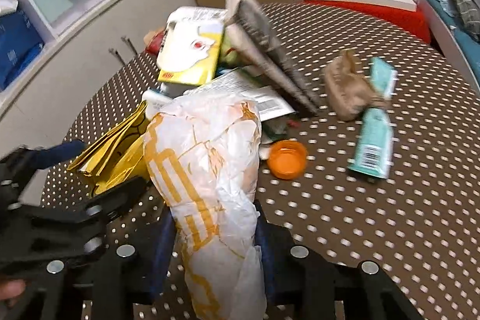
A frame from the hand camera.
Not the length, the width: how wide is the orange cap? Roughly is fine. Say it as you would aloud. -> Thirty-one millimetres
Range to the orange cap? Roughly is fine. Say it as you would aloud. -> One hundred eighty-four millimetres
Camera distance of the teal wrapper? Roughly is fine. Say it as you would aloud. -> One hundred sixty millimetres
